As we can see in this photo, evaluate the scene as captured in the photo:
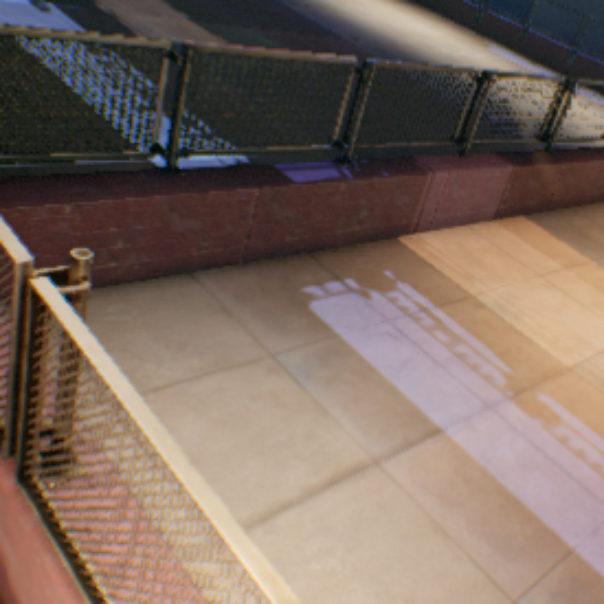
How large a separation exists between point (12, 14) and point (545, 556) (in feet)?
42.0

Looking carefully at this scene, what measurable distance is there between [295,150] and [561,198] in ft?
18.8

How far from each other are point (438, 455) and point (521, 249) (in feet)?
16.3

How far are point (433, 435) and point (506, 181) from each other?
5.43m

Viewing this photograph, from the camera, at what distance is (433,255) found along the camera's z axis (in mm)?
9200

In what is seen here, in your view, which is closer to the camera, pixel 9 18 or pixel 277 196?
pixel 277 196

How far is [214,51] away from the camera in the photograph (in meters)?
6.97

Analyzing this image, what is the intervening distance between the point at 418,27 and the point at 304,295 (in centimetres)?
1930

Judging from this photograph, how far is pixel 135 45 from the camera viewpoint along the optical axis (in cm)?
651

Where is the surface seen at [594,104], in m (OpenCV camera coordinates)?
(9.36, -6.36, 20.85)

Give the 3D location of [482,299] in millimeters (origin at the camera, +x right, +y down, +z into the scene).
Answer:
(2254, -32, 8479)

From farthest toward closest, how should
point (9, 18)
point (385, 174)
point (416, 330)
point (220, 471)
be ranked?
point (9, 18)
point (385, 174)
point (416, 330)
point (220, 471)

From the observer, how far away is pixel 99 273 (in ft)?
23.0

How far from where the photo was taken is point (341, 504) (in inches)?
213

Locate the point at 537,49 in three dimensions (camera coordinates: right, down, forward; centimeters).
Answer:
(873, -944, 2446)

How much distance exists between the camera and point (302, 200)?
798 cm

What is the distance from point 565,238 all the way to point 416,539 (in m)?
7.08

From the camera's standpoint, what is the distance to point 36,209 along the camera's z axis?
627 cm

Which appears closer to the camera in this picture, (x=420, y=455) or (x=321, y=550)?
(x=321, y=550)

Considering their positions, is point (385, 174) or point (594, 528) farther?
point (385, 174)

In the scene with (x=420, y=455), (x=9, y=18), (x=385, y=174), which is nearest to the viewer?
(x=420, y=455)

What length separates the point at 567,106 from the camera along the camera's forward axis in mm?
10863

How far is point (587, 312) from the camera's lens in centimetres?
880
